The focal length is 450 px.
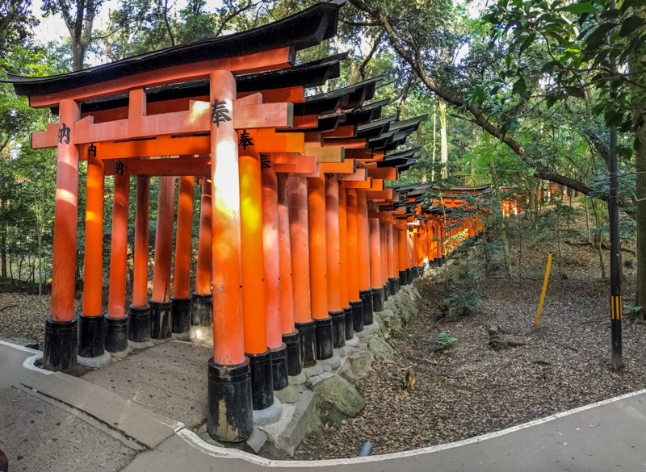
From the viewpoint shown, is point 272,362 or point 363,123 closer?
point 272,362

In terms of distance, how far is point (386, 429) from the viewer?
6.16 metres

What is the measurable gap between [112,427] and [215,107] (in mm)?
3459

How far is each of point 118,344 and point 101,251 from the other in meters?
1.41

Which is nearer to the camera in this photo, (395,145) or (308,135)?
(308,135)

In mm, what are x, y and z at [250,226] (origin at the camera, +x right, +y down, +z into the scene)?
(-828, -111, 5191)

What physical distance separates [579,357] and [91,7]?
13.0m

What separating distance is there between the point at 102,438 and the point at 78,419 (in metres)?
0.44

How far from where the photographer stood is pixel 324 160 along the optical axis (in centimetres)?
633

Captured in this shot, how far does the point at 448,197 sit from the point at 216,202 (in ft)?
42.5

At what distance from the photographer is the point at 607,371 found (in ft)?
23.2

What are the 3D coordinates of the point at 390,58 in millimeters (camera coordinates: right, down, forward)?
(3101, -8171, 20844)

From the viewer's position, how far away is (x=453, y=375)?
323 inches

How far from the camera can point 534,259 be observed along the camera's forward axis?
21453 millimetres

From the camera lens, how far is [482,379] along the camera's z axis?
771 centimetres

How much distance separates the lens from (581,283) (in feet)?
49.5

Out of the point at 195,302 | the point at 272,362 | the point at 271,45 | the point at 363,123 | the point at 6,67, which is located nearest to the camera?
the point at 271,45

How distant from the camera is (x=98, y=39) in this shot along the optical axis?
15.1m

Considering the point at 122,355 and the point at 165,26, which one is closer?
the point at 122,355

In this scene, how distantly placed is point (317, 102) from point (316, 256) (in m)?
2.85

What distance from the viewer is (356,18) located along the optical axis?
1269 cm

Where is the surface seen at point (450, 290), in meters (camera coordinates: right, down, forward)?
(4.50, 1.90, 15.93)

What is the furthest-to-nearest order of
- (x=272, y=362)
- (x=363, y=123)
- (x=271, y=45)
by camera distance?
(x=363, y=123) → (x=272, y=362) → (x=271, y=45)
